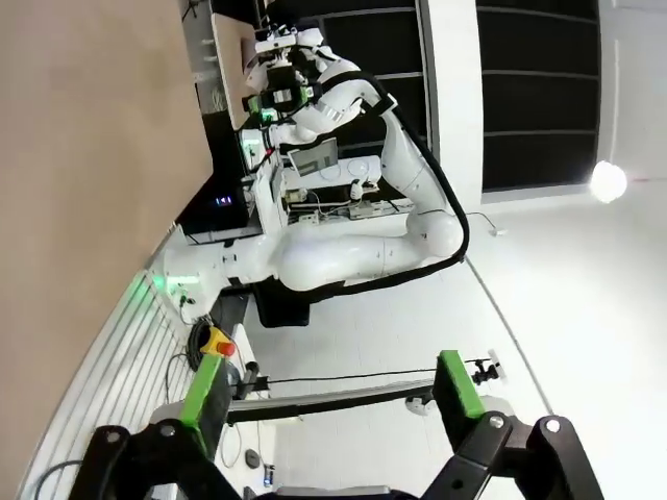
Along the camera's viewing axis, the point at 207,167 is 3.0 ft out.
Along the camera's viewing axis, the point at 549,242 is 13.3 ft out.
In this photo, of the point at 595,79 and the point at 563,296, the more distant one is the point at 595,79.
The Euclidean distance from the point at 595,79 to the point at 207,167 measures 18.6 ft.
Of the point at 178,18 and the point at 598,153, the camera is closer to the point at 178,18.
